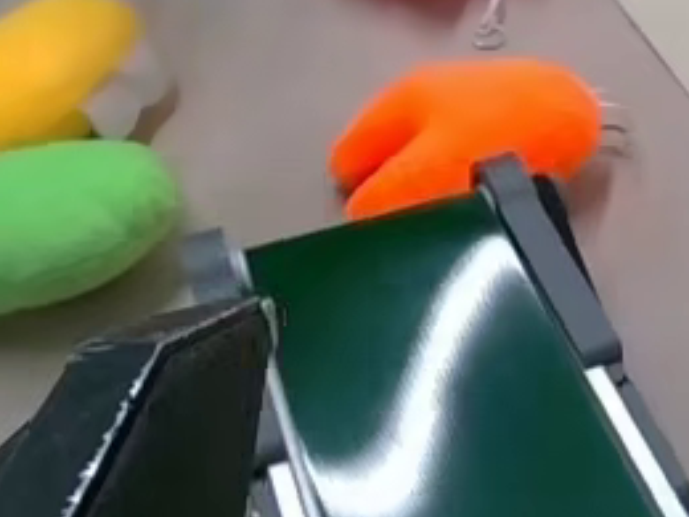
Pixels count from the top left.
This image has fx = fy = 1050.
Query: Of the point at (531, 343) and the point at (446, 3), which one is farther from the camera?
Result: The point at (446, 3), I'd say.
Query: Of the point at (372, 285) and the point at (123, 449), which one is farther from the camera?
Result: The point at (372, 285), I'd say.
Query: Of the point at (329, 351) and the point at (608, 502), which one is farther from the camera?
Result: The point at (329, 351), I'd say.
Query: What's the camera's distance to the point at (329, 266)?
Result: The depth is 33.2cm.
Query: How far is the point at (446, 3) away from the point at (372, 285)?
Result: Roughly 23.2cm.
